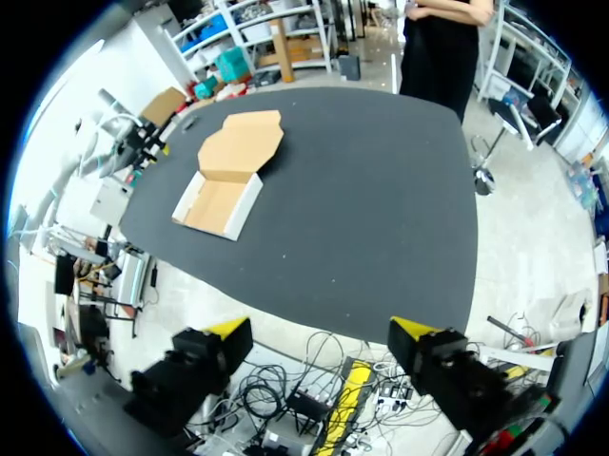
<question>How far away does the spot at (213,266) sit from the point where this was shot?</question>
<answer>37.6 cm</answer>
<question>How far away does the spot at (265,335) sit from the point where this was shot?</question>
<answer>102.7 cm</answer>
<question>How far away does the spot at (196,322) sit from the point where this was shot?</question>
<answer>113.5 cm</answer>
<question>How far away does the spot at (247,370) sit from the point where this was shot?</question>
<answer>88.7 cm</answer>
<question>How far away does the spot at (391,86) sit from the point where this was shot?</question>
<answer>161.3 cm</answer>
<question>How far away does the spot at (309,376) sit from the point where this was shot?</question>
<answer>84.7 cm</answer>
